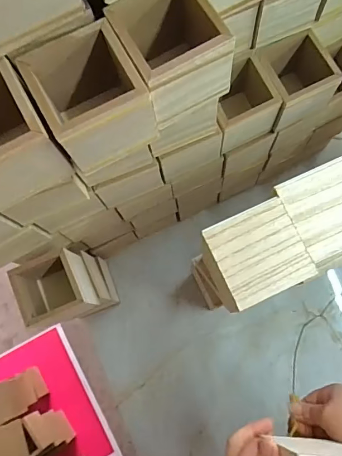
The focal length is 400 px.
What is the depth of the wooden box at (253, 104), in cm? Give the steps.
Endpoints: (257, 60), (221, 152)
True size ≈ 15.6 cm
Size in the image = √((257 − 221)² + (152 − 60)²) = 99 px
Distance = focal length × true size ÷ size in the image = 400 × 15.6 ÷ 99 = 63.0 cm
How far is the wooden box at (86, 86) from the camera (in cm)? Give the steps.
Endpoints: (59, 37), (124, 156)
True size ≈ 13.3 cm
Size in the image = √((124 − 59)² + (156 − 37)²) = 136 px
Distance = focal length × true size ÷ size in the image = 400 × 13.3 ÷ 136 = 39.1 cm
